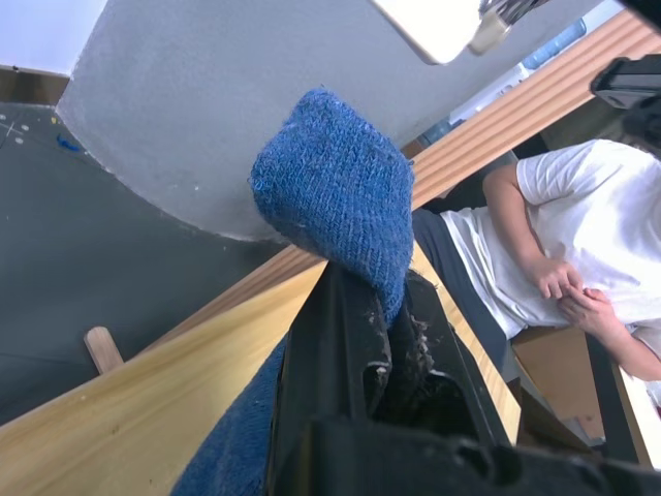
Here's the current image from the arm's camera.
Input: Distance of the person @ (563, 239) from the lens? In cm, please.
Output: 82.7 cm
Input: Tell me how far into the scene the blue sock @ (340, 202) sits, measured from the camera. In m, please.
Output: 0.075 m
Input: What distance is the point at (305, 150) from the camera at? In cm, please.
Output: 7.8 cm
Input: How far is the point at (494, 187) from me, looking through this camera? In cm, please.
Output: 91.9 cm
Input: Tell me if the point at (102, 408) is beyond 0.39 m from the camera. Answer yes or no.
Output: no
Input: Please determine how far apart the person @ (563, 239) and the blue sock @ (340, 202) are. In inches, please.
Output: 35.2 in
